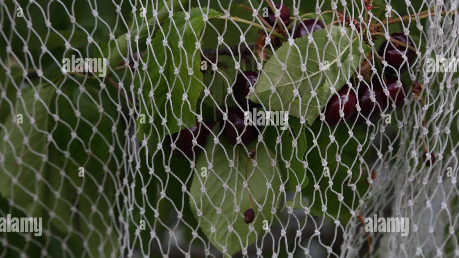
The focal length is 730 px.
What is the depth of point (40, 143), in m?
0.478
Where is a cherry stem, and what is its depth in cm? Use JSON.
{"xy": [246, 163], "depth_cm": 41.0}
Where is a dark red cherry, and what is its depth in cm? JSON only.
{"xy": [188, 138], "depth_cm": 40.9}
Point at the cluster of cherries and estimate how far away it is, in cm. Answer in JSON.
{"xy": [333, 108], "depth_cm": 38.8}
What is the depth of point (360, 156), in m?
0.406
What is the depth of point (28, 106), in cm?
47.4
